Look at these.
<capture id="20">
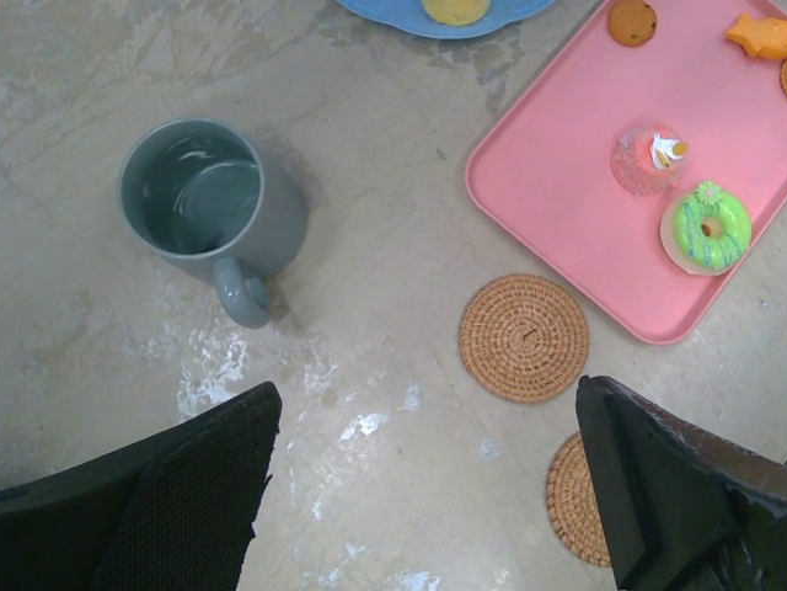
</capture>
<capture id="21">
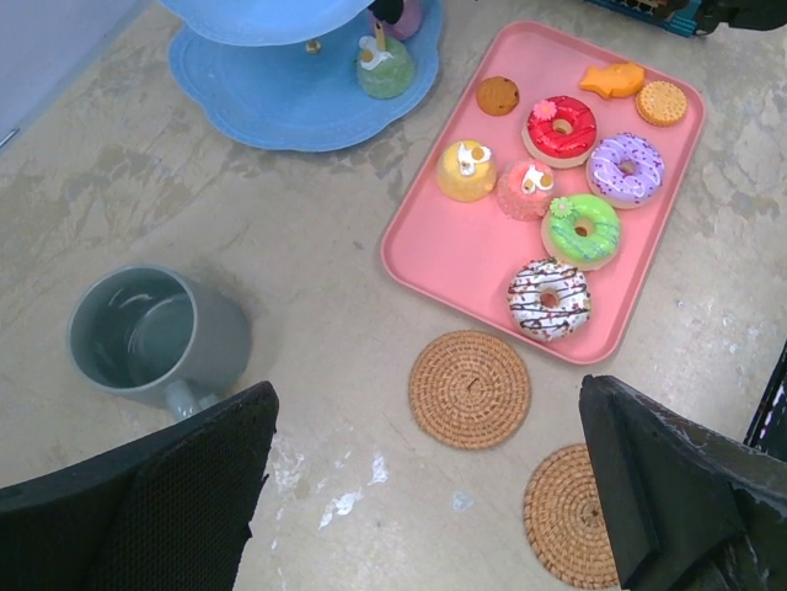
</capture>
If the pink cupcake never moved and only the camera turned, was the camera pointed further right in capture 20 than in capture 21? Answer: No.
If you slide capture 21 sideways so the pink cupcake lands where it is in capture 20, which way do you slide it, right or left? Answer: Right.
